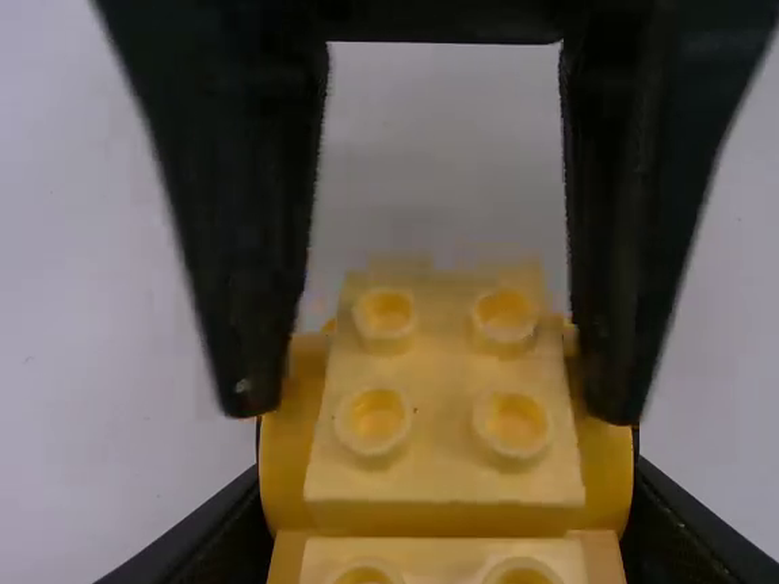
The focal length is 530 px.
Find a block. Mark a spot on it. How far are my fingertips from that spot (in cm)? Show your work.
Where the fingertips would meet: pixel (447, 488), depth ≈ 9.5 cm
Block: pixel (447, 436), depth ≈ 6.6 cm
Forward = object depth - fingertip depth = 6.6 - 9.5 = -2.9 cm
Right of the fingertips ≈ 0.0 cm
Down from the fingertips ≈ -1.7 cm
Total distance = √(forward² + right² + down²) = √((-2.9)² + 0.0² + (-1.7)²) = 3.4 cm
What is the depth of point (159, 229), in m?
0.148
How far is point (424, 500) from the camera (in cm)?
6.1
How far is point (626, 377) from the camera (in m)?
0.065
